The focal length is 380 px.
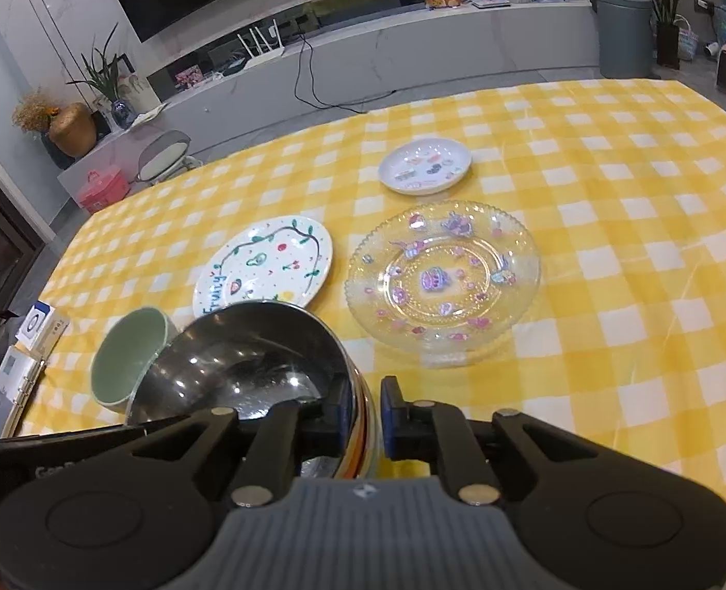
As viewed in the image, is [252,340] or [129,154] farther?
[129,154]

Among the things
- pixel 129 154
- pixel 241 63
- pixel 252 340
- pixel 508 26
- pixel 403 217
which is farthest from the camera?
pixel 129 154

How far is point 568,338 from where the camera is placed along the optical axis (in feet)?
0.742

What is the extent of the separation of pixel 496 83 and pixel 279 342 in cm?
154.2

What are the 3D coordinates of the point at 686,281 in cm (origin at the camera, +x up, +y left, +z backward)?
(1.0, -24.2, -21.5)

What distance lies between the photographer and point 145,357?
0.310 metres

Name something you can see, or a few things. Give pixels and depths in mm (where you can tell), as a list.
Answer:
- green bowl [128,361]: 302 mm
- clear glass plate [445,275]
- small white plate [424,164]: 386 mm
- white fruit-pattern plate [264,265]: 355 mm
- steel bowl [249,363]: 196 mm

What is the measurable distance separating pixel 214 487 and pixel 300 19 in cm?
191.5

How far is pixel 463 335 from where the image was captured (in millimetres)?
252

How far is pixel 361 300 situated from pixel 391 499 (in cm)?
24.2

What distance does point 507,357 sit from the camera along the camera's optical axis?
0.233 meters

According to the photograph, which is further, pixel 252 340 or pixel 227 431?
pixel 252 340

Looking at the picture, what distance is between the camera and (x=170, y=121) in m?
1.617

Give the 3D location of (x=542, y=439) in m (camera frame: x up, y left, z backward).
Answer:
(-0.033, -0.041, -0.077)

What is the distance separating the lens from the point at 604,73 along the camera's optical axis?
118.0 centimetres

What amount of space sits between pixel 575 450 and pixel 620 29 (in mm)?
1657

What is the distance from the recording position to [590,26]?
1.111 meters

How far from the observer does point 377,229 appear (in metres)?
0.325
